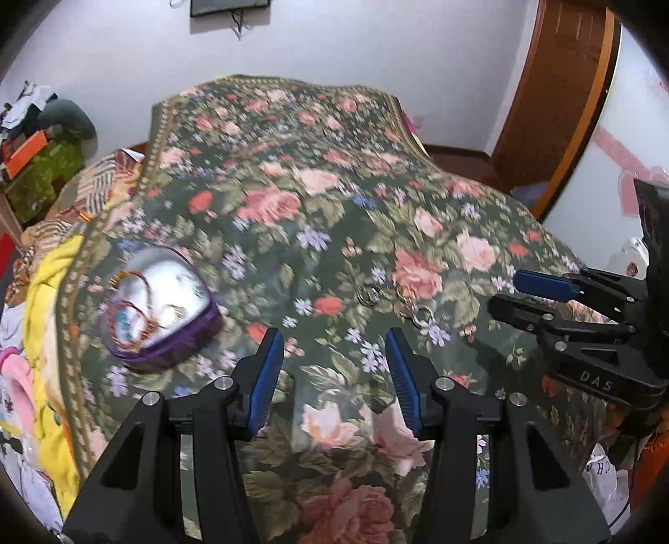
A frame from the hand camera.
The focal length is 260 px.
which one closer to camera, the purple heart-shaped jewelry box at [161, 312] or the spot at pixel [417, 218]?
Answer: the purple heart-shaped jewelry box at [161, 312]
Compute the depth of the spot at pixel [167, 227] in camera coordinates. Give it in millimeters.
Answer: about 227 mm
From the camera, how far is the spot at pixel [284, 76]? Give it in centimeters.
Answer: about 110.6 cm
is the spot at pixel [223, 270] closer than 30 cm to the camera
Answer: yes
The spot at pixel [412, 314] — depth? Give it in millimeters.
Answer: about 216 mm
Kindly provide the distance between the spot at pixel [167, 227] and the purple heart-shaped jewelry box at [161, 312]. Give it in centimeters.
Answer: about 11.6 cm
